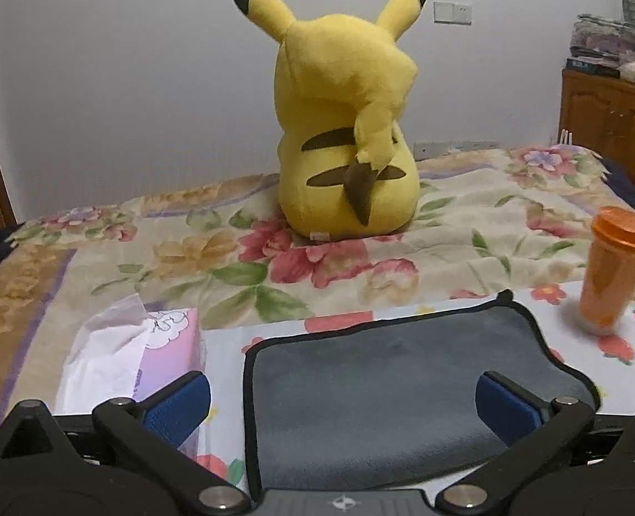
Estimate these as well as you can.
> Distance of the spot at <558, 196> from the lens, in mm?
Close to 782 mm.
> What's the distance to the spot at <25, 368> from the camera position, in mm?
Approximately 404 mm.
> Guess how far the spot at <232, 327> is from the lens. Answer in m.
I'd say 0.487 m.
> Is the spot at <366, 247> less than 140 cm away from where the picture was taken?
Yes.
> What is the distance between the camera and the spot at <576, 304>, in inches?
Roughly 17.5 in from the viewpoint.
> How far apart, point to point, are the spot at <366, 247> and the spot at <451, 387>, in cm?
31.8 cm or so.
